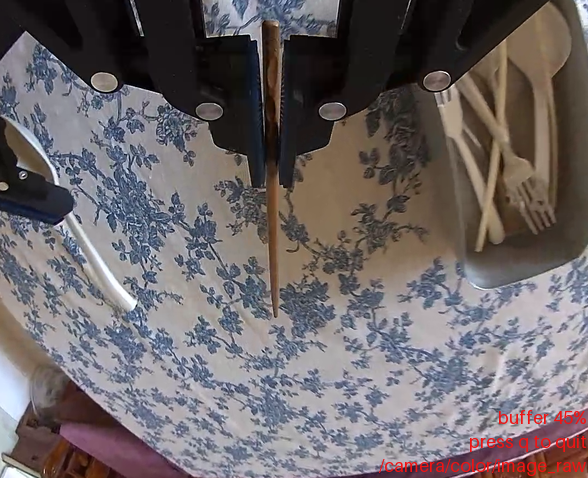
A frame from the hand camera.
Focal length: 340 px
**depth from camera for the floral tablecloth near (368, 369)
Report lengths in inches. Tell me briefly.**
13.6in or so.

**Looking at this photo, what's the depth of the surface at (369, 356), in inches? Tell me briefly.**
Its depth is about 13.3in.

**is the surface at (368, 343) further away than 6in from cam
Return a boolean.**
true

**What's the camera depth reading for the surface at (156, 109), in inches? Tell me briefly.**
I'd say 8.5in.

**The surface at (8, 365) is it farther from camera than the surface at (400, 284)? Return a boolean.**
true

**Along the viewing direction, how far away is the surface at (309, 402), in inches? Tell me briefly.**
It's 15.4in away.

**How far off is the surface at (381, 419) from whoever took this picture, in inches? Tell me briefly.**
It's roughly 16.1in from the lens.

